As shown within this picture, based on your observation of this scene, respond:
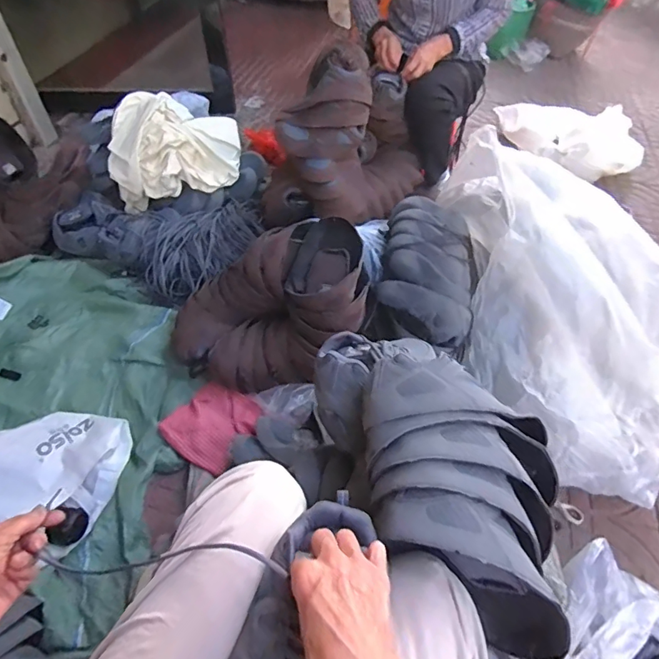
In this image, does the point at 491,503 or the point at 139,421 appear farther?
the point at 139,421

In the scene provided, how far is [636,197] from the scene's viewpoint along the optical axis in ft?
4.96

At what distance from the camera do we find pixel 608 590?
78.3 centimetres

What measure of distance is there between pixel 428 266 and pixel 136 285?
2.374 feet

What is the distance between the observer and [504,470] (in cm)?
49.5

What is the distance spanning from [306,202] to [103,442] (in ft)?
2.29

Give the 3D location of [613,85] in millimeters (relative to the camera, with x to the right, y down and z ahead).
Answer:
(1221, -1053, 2019)

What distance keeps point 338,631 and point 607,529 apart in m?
0.77

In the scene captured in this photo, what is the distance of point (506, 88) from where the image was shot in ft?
6.59

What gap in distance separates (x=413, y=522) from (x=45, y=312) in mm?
1022

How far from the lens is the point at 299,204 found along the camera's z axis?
3.828ft

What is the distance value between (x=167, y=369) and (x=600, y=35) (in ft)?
8.42

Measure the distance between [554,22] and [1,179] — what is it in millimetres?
2210

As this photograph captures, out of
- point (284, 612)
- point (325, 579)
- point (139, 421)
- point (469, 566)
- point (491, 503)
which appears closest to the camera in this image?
point (325, 579)

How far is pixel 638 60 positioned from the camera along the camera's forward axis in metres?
2.12

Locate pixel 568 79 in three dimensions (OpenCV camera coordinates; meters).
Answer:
(1.040, -1.088, 2.036)

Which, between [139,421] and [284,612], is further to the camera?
[139,421]

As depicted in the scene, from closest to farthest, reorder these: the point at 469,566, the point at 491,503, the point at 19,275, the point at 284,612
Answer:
the point at 284,612 → the point at 491,503 → the point at 469,566 → the point at 19,275

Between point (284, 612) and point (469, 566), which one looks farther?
point (469, 566)

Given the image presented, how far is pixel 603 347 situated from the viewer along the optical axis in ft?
2.86

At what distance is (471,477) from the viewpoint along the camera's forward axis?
478mm

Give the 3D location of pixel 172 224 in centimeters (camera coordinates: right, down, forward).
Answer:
(-39.3, -26.5, 117.5)

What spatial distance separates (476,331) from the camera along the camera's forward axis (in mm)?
941
